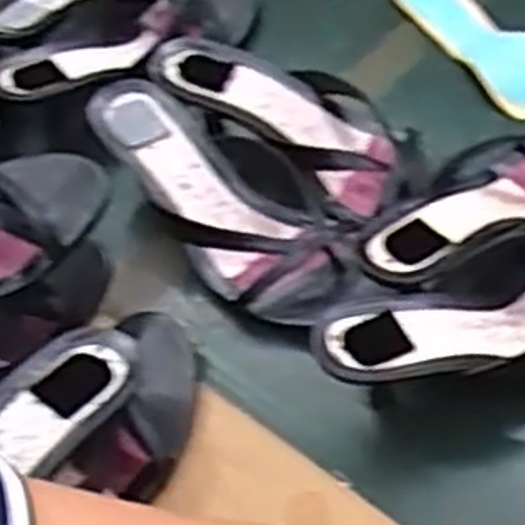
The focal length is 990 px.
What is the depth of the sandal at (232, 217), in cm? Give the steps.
Endpoints: (120, 81), (308, 323)
True span ~ 20.2 cm
Apparent span = sqrt((308 - 120)**2 + (323 - 81)**2) = 306 px
Distance = focal length * true span / apparent span = 990 * 20.2 / 306 = 65.4 cm
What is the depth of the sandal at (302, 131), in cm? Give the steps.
Endpoints: (181, 38), (398, 202)
True span ~ 19.1 cm
Apparent span = sqrt((398 - 181)**2 + (202 - 38)**2) = 272 px
Distance = focal length * true span / apparent span = 990 * 19.1 / 272 = 69.5 cm
